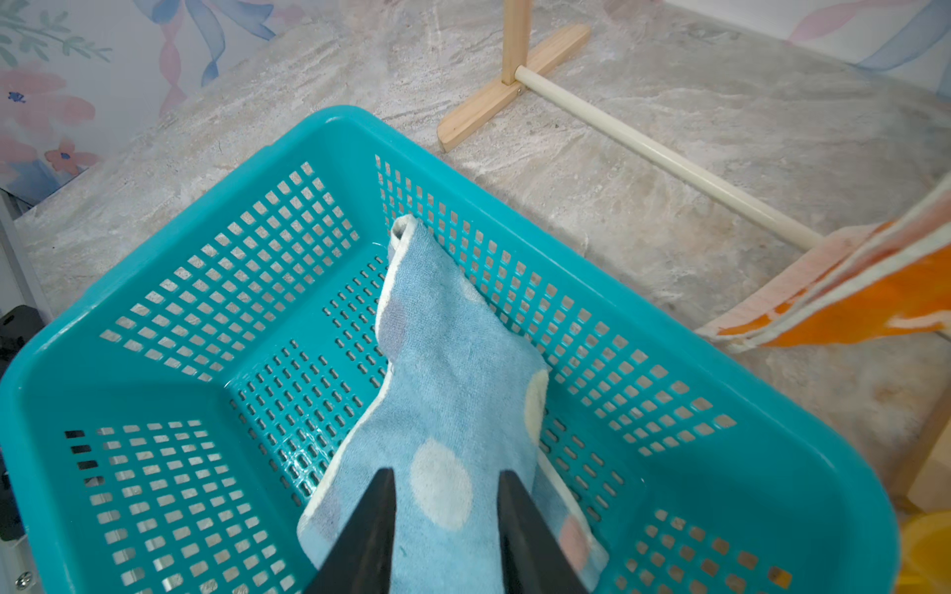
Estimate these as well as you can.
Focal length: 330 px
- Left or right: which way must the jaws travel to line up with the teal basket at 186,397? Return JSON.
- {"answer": "left"}
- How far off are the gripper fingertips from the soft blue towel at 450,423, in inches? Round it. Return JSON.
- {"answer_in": 3}
